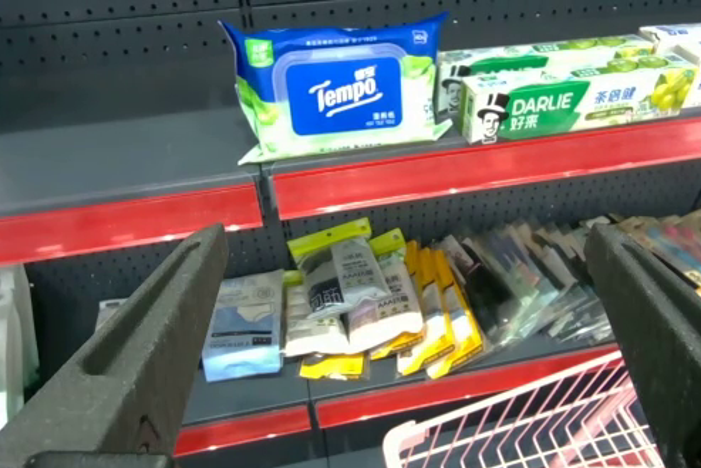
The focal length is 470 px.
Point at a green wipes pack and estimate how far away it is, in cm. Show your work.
Location: (333, 83)
Edge pixels: (237, 93), (433, 82)
Span in pixels = √((433 − 237)² + (93 − 82)²) = 196 px
Physical span ≈ 16.8 cm
Depth = focal length × physical span / span in pixels = 470 × 16.8 / 196 = 40.3 cm
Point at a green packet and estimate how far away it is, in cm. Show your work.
Location: (519, 104)
Edge pixels: (459, 112), (691, 84)
Span in pixels = √((691 − 459)² + (112 − 84)²) = 234 px
Physical span ≈ 22.4 cm
Depth = focal length × physical span / span in pixels = 470 × 22.4 / 234 = 45.0 cm
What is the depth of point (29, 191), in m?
0.409
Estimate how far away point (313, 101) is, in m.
0.391
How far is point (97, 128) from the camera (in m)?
0.489
